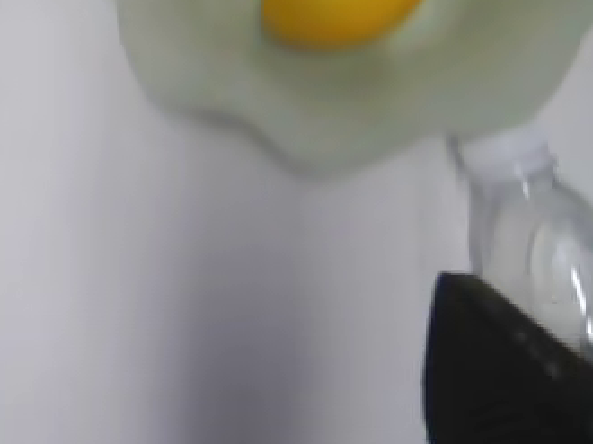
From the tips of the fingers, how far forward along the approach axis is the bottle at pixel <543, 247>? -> 18.5 cm
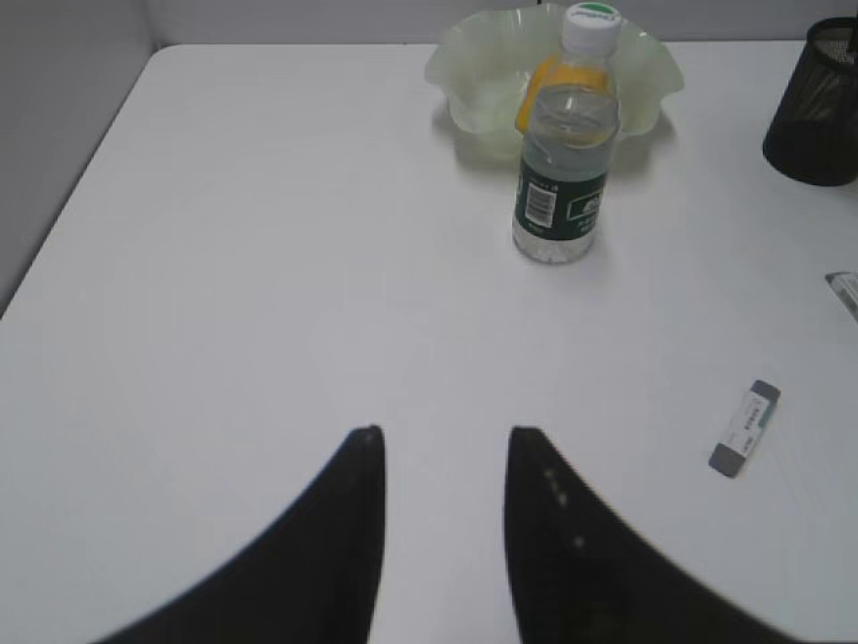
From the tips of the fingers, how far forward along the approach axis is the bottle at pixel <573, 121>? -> 30.6 cm
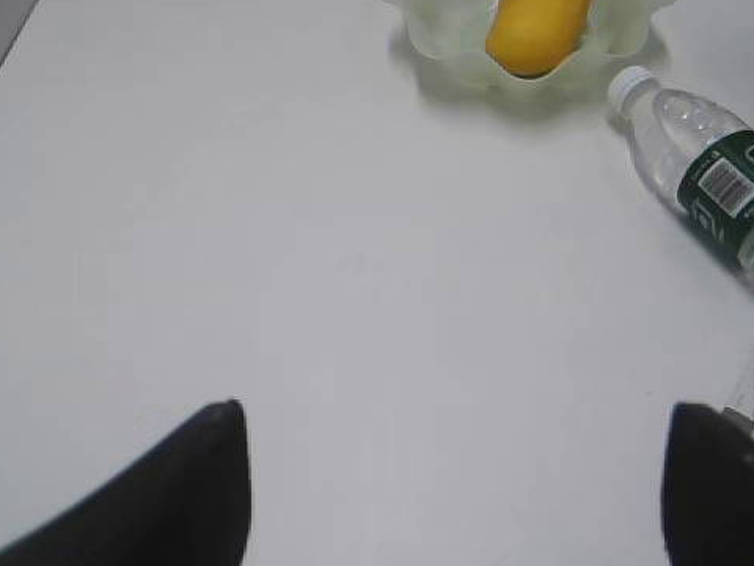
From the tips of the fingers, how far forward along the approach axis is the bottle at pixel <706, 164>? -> 33.0 cm
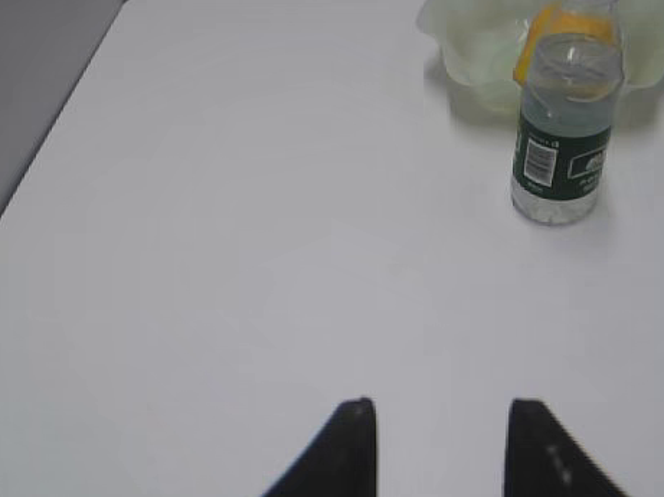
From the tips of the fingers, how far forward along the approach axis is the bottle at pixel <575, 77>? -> 30.9 cm
